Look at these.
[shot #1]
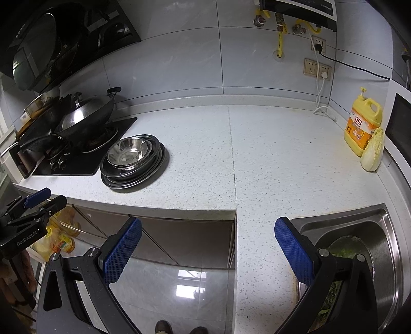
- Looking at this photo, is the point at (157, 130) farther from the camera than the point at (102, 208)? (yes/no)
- yes
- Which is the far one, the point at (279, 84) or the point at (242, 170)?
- the point at (279, 84)
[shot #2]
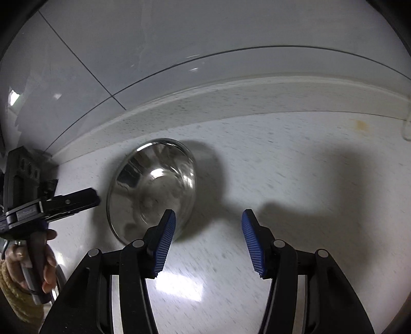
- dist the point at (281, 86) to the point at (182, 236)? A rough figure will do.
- 22cm
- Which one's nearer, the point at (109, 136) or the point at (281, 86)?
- the point at (281, 86)
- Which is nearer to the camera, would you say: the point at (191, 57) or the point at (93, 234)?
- the point at (191, 57)
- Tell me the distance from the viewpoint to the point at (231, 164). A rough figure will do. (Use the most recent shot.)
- 18cm
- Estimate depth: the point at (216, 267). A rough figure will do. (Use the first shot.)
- 83cm
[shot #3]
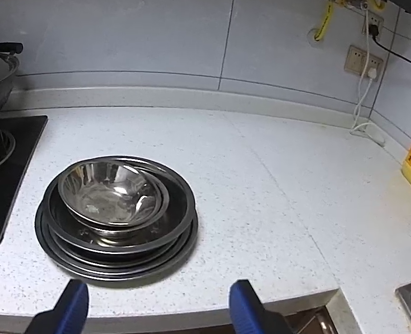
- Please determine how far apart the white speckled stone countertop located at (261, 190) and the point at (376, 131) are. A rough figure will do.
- 66cm
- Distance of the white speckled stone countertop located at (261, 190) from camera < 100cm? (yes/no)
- yes
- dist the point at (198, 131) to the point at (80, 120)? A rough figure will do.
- 26cm
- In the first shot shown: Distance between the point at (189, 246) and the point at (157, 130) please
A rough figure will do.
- 46cm
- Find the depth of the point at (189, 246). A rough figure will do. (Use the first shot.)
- 55cm
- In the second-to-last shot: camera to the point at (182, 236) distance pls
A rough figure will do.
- 17cm
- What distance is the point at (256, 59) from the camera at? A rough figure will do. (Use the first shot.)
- 54cm
